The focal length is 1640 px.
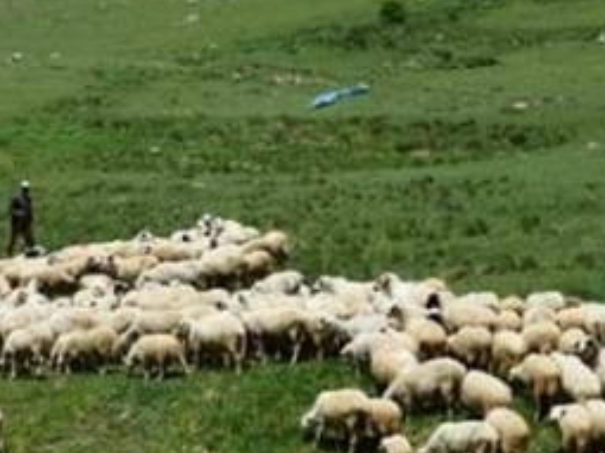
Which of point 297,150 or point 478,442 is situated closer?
point 478,442

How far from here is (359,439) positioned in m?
21.3

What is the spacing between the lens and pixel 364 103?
53.9m

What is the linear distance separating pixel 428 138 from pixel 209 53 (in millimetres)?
19001

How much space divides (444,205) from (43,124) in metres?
18.6

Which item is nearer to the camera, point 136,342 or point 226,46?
point 136,342

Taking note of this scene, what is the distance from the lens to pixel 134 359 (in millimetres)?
25546

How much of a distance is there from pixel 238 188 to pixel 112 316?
16560 millimetres

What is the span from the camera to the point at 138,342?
1006 inches

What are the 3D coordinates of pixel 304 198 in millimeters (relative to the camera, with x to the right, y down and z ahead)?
(57, -711, 41016)

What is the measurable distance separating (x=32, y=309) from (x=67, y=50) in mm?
42179

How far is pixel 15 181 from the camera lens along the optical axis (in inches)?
1817

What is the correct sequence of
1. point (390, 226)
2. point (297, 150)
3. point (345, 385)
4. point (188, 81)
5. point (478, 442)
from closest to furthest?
point (478, 442), point (345, 385), point (390, 226), point (297, 150), point (188, 81)

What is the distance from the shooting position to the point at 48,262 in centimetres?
3276

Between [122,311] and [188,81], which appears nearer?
[122,311]

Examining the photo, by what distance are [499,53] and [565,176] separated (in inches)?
909

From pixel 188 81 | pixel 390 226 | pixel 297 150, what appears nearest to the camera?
pixel 390 226

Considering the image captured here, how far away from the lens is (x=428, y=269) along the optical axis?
32369mm

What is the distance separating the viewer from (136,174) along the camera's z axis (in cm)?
4623

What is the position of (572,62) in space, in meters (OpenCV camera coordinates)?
(9.64, -5.84, 58.87)

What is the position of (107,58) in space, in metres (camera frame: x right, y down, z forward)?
(-7.77, -6.73, 65.34)

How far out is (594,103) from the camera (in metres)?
50.7

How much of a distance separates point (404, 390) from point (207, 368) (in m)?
4.34
